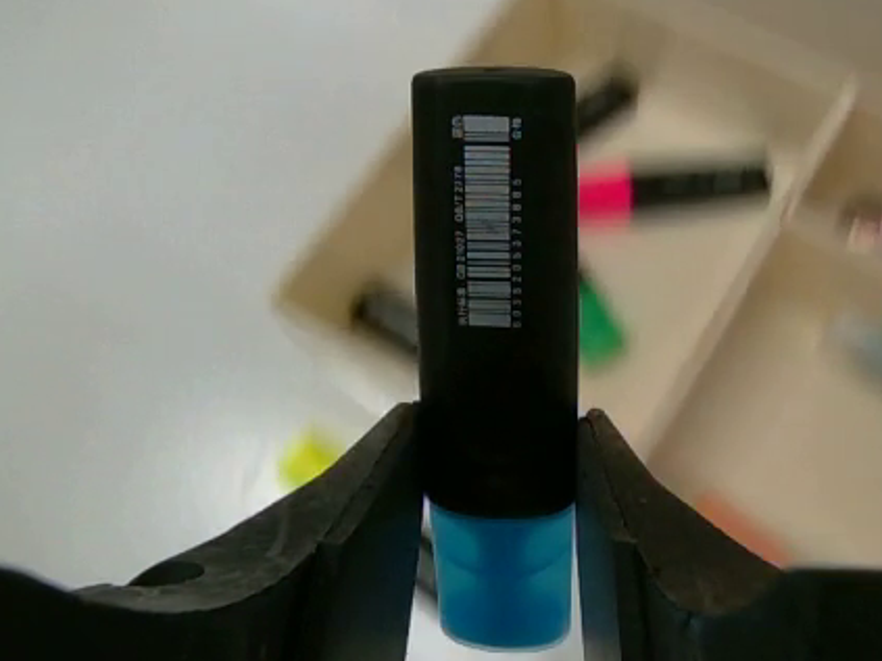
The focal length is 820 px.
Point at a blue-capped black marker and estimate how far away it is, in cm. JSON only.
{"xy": [493, 128], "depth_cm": 12.1}
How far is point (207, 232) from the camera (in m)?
0.442
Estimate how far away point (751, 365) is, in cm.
39.2
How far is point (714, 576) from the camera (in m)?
0.073
